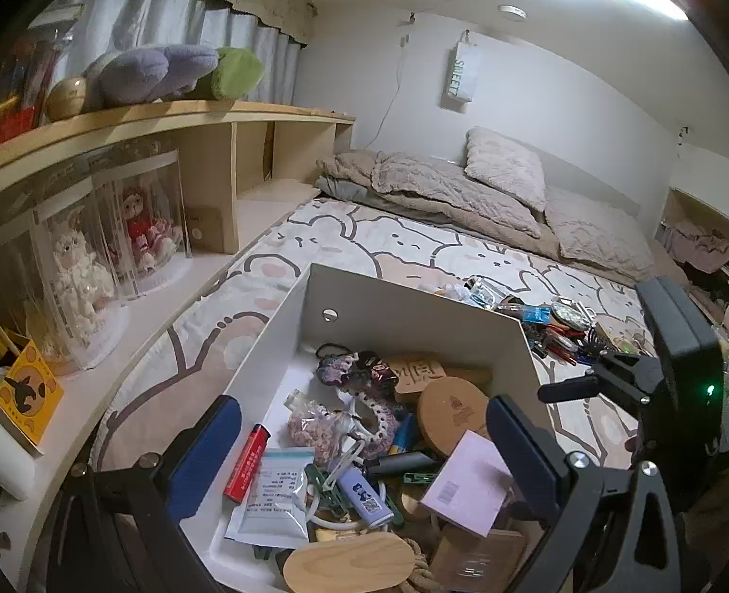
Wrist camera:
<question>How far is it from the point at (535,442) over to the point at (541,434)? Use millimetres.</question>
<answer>5 millimetres</answer>
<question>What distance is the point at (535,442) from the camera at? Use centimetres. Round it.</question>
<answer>7 centimetres</answer>
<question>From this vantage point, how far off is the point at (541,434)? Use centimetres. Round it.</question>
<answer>7 centimetres</answer>
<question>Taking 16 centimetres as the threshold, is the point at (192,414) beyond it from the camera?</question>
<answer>Yes</answer>
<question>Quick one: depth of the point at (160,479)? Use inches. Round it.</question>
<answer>2 inches</answer>
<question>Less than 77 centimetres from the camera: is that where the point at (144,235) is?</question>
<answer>Yes</answer>
